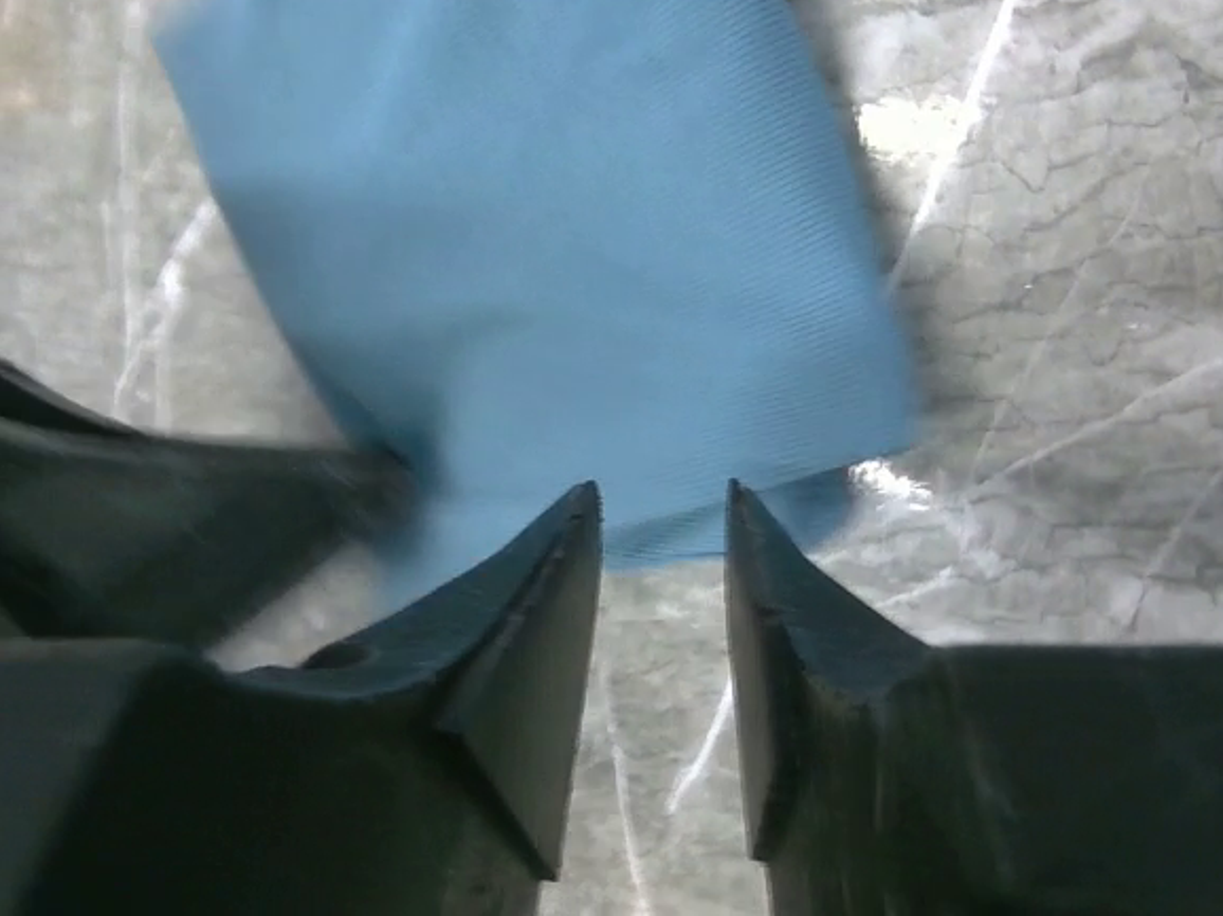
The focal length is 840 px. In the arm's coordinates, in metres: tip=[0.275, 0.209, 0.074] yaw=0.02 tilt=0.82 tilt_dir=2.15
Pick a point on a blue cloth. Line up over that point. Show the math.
Blue cloth: pixel (519, 142)
Going straight down, the gripper lands at: (778, 444)
Error right in the image ≈ -0.068 m
Error up in the image ≈ 0.070 m
Image right, in the arm's axes = (cos(yaw), sin(yaw)) = (cos(0.02), sin(0.02)) = (1.000, 0.020)
Image up, in the arm's axes = (-sin(yaw), cos(yaw)) = (-0.020, 1.000)
Move = error right · image right + error up · image up = -0.068 · (1.000, 0.020) + 0.070 · (-0.020, 1.000) = (-0.069, 0.069) m
Goal = tip + move = (0.275, 0.209) + (-0.069, 0.069) = (0.206, 0.278) m
Length of the move = √((-0.069)² + 0.069²) = 0.098 m
Lined up to begin with (within 0.02 m)? 0.098 ≥ 0.02, so no
